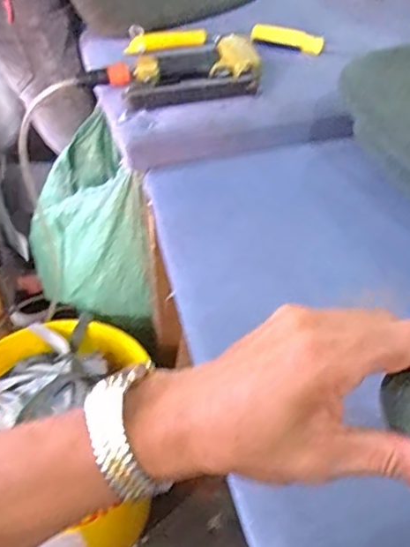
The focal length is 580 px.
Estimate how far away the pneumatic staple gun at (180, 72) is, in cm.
81.0
